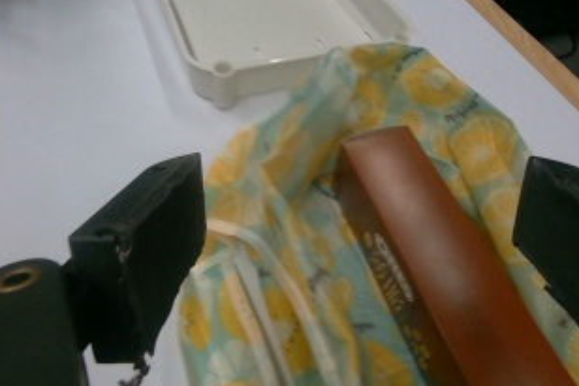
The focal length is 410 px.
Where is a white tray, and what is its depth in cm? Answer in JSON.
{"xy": [271, 0], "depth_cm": 42.5}
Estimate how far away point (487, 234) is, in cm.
26.4
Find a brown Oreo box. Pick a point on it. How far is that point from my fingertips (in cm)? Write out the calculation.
Where the fingertips would meet: at (351, 183), depth ≈ 11.2 cm
Brown Oreo box: at (476, 341), depth ≈ 19.1 cm
Forward = object depth - fingertip depth = 19.1 - 11.2 = 7.9 cm
Right of the fingertips ≈ 6.5 cm
Down from the fingertips ≈ 7.9 cm
Total distance = √(forward² + right² + down²) = √(7.9² + 6.5² + 7.9²) = 12.9 cm
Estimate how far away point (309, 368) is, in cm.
20.6
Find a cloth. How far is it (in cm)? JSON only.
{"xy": [288, 322], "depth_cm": 21.5}
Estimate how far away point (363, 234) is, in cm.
25.4
